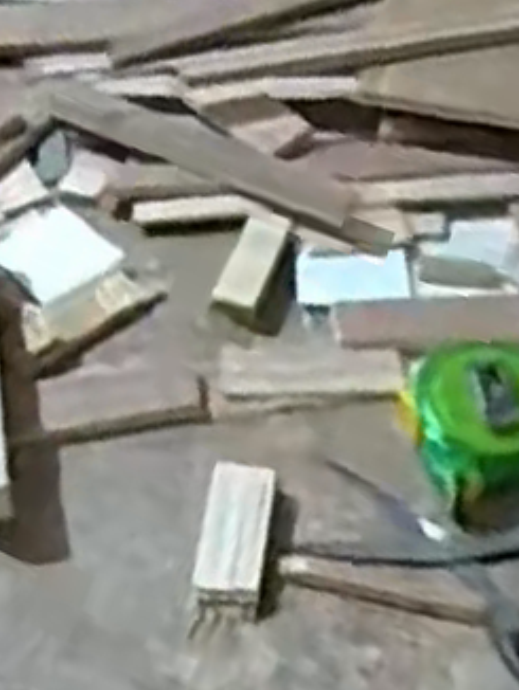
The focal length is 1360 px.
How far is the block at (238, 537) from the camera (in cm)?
58.5
